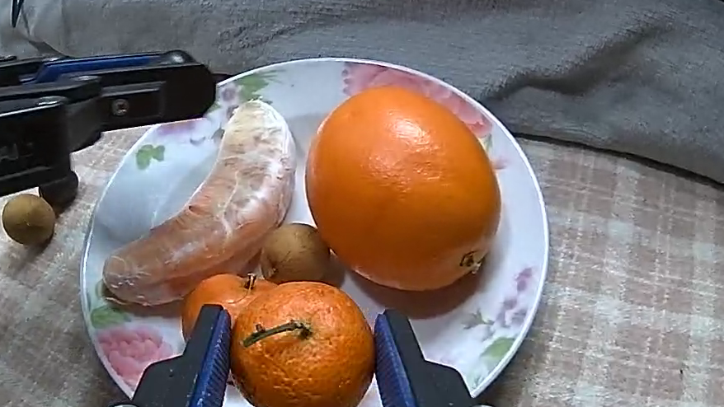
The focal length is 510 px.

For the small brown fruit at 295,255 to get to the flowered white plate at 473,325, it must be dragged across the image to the right.
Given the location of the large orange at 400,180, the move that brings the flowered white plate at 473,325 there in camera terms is 3 centimetres left, 5 centimetres up and 1 centimetre back.
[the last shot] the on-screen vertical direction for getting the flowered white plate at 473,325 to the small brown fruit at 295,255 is up
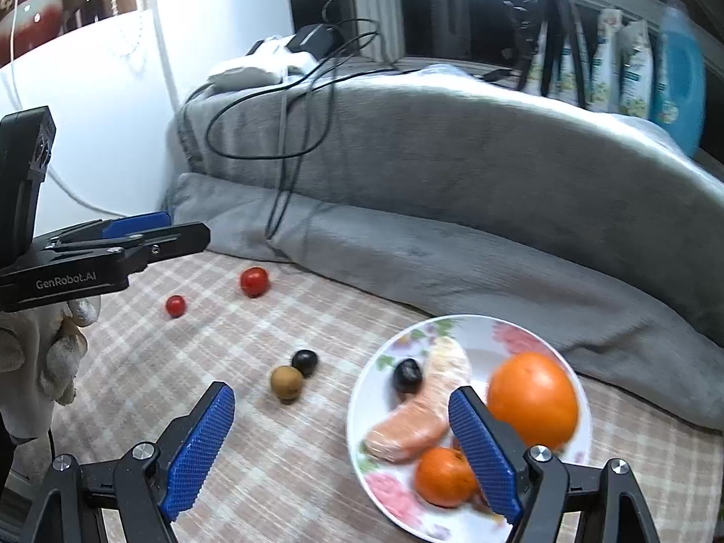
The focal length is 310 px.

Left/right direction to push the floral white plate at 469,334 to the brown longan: left.
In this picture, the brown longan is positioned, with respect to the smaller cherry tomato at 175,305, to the right.
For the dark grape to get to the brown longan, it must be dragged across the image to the left.
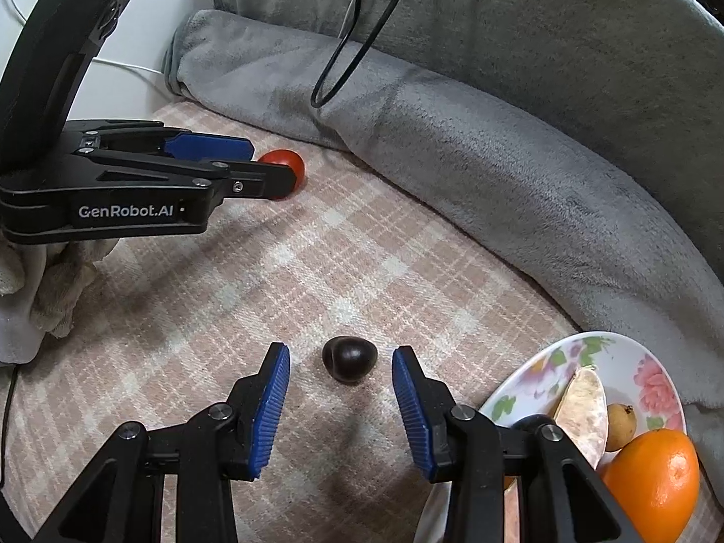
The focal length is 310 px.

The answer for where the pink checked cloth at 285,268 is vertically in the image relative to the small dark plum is up.
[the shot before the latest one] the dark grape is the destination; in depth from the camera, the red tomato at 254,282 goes closer
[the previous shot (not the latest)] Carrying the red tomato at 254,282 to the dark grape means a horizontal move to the right in the frame.
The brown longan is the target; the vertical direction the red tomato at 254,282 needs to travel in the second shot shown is down.
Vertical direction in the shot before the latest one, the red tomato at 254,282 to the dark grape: down.
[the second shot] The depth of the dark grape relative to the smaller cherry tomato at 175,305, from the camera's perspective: closer.
